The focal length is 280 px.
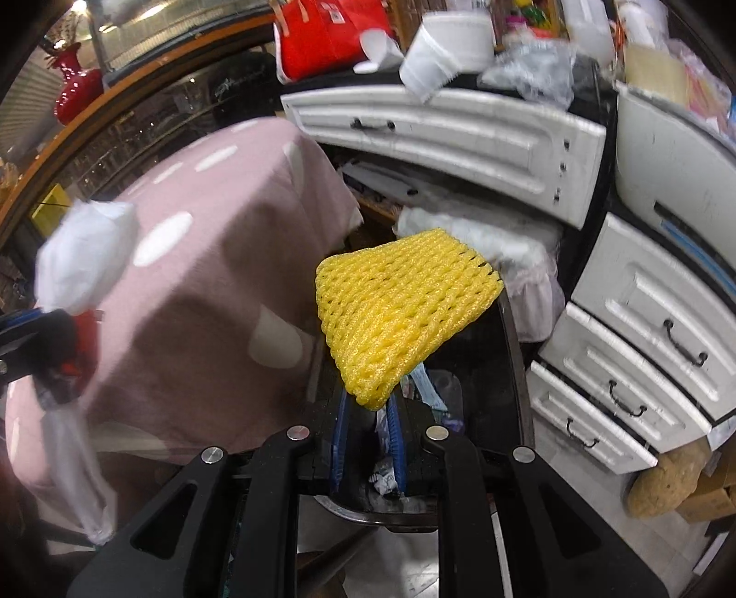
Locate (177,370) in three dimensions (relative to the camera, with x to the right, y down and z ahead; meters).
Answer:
(-0.124, 0.040, 0.149)

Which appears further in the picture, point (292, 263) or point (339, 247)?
point (339, 247)

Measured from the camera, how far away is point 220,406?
0.18m

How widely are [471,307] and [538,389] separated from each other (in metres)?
0.57

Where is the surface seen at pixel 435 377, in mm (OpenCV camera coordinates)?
(133, 138, 549)

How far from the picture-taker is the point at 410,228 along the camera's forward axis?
57.3cm

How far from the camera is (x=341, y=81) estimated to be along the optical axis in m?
0.44

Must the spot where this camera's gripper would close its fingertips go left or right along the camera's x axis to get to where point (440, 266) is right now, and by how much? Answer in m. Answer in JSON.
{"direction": "right", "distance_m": 0.033}

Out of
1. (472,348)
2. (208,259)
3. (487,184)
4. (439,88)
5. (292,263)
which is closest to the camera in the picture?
(208,259)

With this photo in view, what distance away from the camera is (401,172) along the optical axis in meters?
0.71

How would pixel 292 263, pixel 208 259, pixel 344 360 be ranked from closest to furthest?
pixel 344 360, pixel 208 259, pixel 292 263

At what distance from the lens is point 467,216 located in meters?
0.50

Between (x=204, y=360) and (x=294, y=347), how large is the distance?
0.10 meters

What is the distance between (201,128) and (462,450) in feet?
4.94

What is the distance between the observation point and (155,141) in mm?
833

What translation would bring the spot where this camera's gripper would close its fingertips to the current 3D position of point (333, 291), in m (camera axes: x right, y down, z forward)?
(-0.019, -0.045, 0.013)

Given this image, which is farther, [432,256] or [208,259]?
[208,259]

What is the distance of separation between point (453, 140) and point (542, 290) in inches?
10.79

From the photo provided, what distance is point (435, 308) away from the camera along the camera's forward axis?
0.11m

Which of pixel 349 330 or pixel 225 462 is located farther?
pixel 349 330

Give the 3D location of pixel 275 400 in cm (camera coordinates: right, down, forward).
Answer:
(-8.9, 8.7, 24.9)

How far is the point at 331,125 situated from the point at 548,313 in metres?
0.60

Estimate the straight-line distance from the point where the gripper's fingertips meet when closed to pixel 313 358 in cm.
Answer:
16.8

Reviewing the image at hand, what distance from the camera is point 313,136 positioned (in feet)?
2.10

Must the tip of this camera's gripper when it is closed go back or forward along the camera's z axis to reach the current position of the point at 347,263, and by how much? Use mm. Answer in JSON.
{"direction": "forward", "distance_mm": 24}

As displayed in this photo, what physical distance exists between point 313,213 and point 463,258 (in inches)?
9.48

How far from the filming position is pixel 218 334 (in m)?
0.17
